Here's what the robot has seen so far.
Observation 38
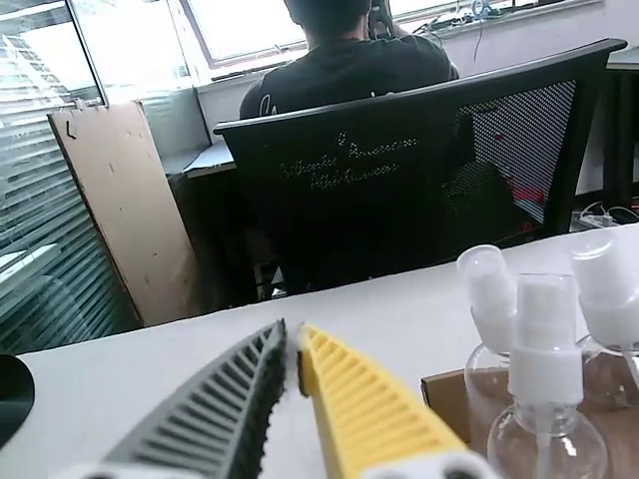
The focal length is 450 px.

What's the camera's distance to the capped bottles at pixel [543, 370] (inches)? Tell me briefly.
6.2 inches.
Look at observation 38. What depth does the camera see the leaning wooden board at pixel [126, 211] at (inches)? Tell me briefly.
43.1 inches from the camera.
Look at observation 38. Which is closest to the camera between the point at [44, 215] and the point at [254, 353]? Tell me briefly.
Closer: the point at [254, 353]
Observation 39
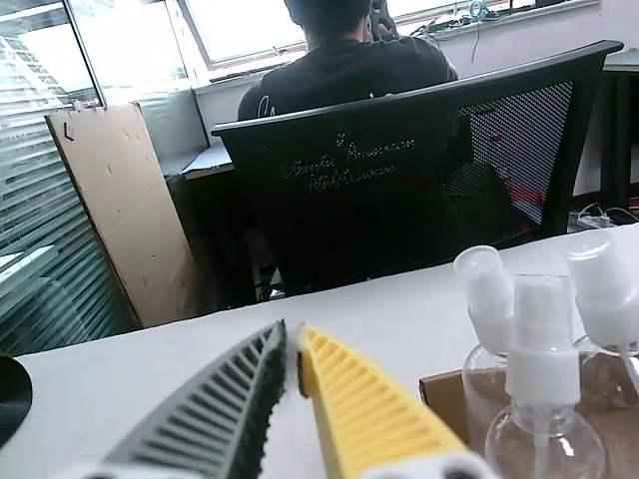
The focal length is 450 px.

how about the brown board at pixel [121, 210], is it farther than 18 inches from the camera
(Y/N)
Y
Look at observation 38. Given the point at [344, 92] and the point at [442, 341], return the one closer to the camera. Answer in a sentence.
The point at [442, 341] is nearer the lens.
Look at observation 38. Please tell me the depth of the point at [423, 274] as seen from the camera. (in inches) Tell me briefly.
18.9 inches from the camera.
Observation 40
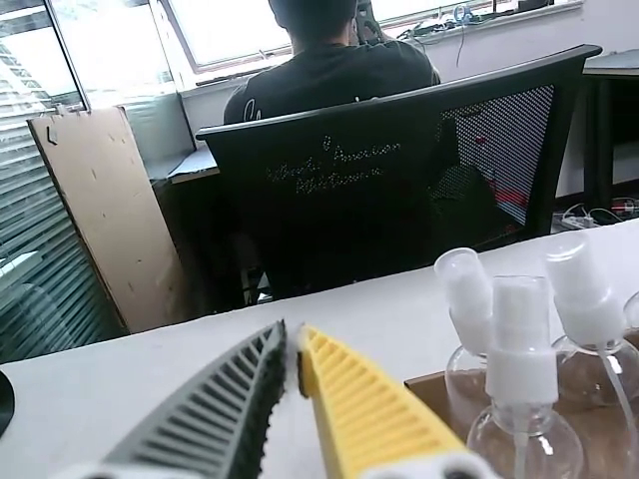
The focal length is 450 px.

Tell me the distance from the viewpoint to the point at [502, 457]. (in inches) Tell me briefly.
Roughly 6.6 inches.
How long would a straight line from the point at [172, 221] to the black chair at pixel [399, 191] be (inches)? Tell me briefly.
Around 40.6 inches.
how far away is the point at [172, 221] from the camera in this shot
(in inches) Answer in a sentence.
The point at [172, 221] sits about 57.2 inches away.
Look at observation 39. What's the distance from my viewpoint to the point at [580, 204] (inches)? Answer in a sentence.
That's 86.1 inches.
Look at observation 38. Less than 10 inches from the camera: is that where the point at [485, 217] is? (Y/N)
N
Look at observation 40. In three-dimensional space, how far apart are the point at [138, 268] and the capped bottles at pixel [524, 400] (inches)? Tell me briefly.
45.0 inches
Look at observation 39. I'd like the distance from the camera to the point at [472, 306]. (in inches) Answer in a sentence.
It's about 7.1 inches away.
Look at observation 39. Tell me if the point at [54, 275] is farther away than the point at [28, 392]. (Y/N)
Y
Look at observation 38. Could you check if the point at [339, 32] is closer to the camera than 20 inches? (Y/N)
N
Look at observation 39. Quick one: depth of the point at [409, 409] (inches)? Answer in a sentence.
The point at [409, 409] sits about 3.7 inches away.
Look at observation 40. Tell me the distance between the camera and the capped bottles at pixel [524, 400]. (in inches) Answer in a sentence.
Its depth is about 6.3 inches.
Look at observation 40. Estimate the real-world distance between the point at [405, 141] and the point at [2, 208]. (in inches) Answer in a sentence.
They're about 32.2 inches apart.
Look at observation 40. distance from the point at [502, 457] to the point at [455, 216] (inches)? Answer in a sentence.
I get 19.8 inches.
